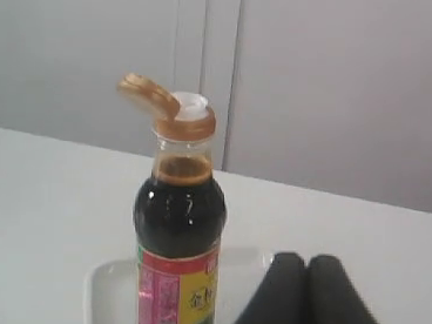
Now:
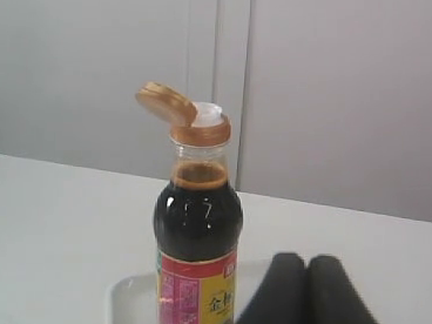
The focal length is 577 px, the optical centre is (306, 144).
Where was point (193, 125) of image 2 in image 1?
[176, 118]
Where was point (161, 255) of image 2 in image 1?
[141, 249]
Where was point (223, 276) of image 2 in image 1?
[205, 273]
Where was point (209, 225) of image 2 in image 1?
[191, 221]
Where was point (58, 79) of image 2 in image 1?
[42, 48]
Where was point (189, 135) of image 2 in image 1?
[172, 129]
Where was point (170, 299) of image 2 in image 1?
[150, 295]
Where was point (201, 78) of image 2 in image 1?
[189, 53]
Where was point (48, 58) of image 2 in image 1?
[32, 26]
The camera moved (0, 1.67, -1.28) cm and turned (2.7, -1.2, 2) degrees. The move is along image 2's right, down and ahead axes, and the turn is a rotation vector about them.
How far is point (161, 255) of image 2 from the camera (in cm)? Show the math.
Match in image 1: (141, 249)
Lens distortion: small
With the camera's turn undone = (141, 249) rotated by (-2.7, 1.2, -2) degrees = (157, 282)
Disparity in y = 282 - 255 = 27 px
Pixels from centre = 282 - 144 = 138 px
Depth = (focal length * move down - pixels from centre * move ahead) / disparity = (577 * 1.67 - 138 * (-1.28)) / 27 = (963.59 - (-176.64)) / 27 = 1140.23 / 27 = 42.2 cm
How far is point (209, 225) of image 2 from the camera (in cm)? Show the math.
Match in image 1: (191, 221)
Lens distortion: small
With the camera's turn undone = (191, 221) rotated by (-2.7, 1.2, -2) degrees = (206, 252)
Disparity in y = 252 - 225 = 27 px
Pixels from centre = 252 - 144 = 108 px
Depth = (focal length * move down - pixels from centre * move ahead) / disparity = (577 * 1.67 - 108 * (-1.28)) / 27 = (963.59 - (-138.24)) / 27 = 1101.83 / 27 = 40.8 cm
